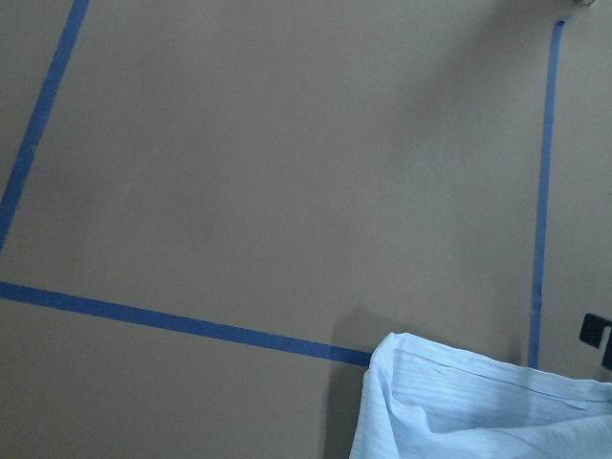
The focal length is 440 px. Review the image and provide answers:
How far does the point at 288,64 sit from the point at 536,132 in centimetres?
23.1

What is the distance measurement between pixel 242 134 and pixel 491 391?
272mm

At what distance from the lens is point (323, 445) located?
0.30 m

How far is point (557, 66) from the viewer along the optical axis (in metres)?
0.42

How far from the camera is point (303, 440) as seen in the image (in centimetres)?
29.9

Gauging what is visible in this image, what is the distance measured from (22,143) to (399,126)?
275 mm

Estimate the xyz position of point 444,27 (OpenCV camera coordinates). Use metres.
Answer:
(0.122, -0.182, 0.395)

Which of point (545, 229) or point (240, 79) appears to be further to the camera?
point (545, 229)

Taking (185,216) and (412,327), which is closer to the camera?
(185,216)

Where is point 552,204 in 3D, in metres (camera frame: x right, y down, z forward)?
(0.215, -0.025, 0.389)

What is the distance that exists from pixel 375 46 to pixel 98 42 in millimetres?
215

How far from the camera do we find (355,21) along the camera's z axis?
373 mm

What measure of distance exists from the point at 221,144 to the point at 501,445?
29.9 cm

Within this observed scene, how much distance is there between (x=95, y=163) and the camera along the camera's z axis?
30.1 centimetres

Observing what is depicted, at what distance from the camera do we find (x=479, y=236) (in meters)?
0.36

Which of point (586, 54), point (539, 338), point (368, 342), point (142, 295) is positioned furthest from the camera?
point (586, 54)

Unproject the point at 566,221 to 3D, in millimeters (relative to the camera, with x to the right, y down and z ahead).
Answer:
(228, -10, 390)

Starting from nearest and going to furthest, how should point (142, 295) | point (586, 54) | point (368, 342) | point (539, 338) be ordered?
point (142, 295)
point (368, 342)
point (539, 338)
point (586, 54)

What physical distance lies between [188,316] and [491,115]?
0.994ft

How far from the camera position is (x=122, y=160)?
1.003ft

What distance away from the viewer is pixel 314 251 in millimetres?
327

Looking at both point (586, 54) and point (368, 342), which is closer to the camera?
point (368, 342)

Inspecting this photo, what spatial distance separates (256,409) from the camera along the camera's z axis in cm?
29.4
